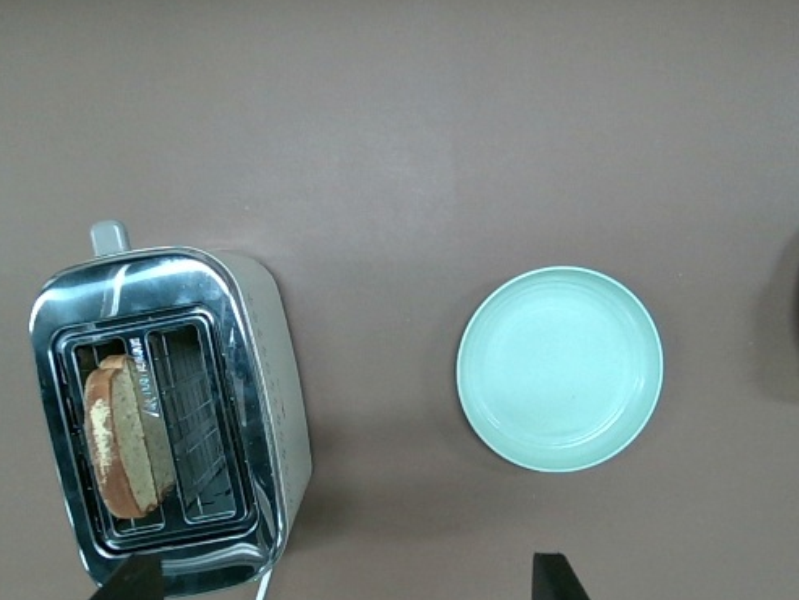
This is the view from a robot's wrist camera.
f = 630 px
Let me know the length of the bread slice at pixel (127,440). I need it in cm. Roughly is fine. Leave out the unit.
11
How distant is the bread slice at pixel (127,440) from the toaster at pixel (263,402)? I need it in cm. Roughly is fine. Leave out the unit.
9
